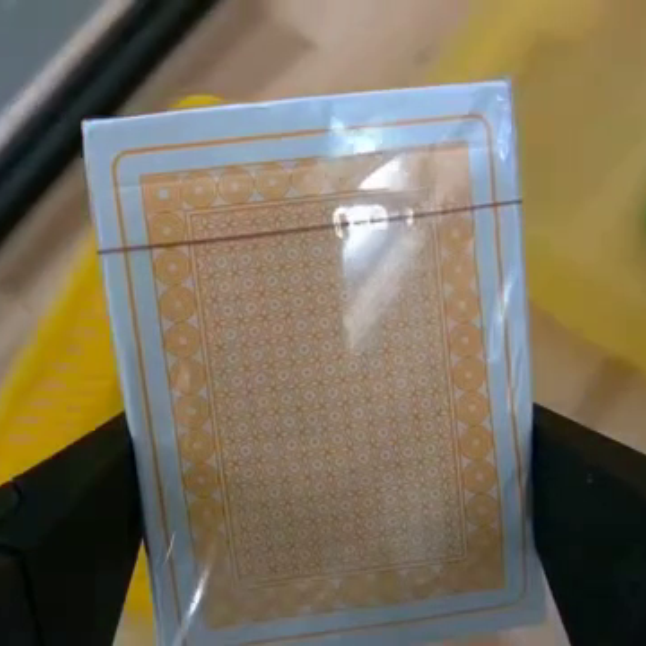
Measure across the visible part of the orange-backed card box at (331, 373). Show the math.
Actual size ≈ 6.0 cm
Edges: (123, 392), (527, 356)
Apparent size = √((527 - 123)² + (392 - 356)²) = 406 px
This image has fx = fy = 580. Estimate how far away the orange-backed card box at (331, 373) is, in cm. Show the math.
Distance from the camera = focal length · actual size / apparent size = 580 · 6.0 / 406 = 8.6 cm
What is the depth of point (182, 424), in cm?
8.5
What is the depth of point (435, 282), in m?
0.085
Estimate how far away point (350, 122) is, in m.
0.082
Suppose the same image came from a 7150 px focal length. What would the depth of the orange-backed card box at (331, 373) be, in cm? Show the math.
Distance from the camera = focal length · actual size / apparent size = 7150 · 6.0 / 406 = 105.7 cm
